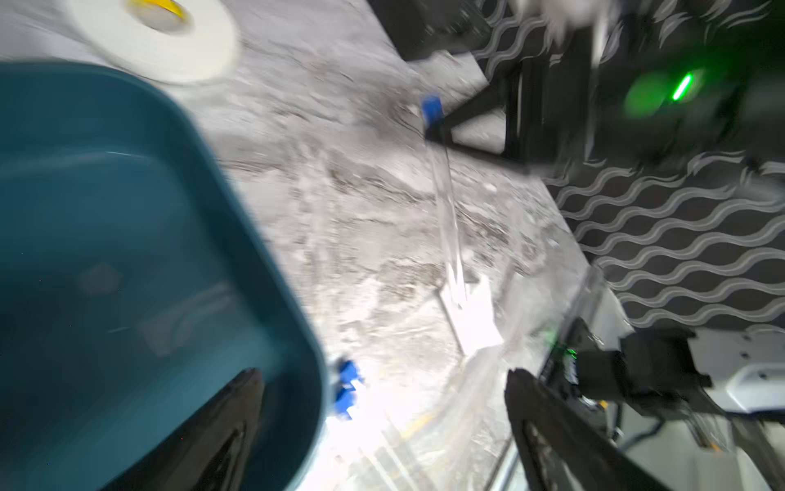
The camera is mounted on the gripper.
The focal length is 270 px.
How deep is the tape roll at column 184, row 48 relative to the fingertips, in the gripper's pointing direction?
Looks like 0.219 m.

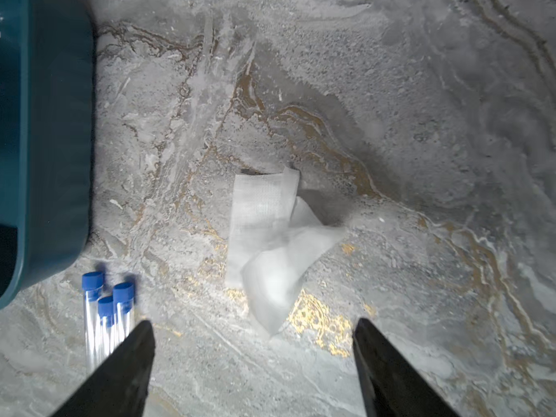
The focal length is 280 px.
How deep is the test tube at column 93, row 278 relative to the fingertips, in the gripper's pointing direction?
Looks like 0.108 m.

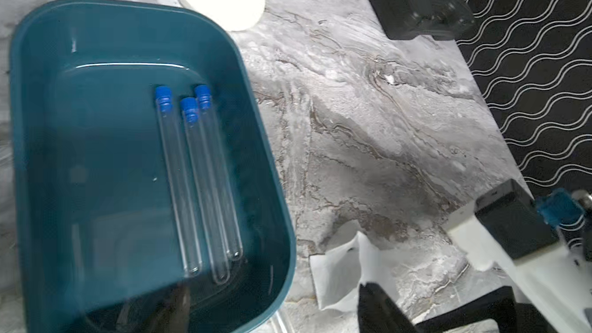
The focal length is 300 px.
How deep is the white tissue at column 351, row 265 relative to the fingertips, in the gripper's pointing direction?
Looks like 0.150 m.

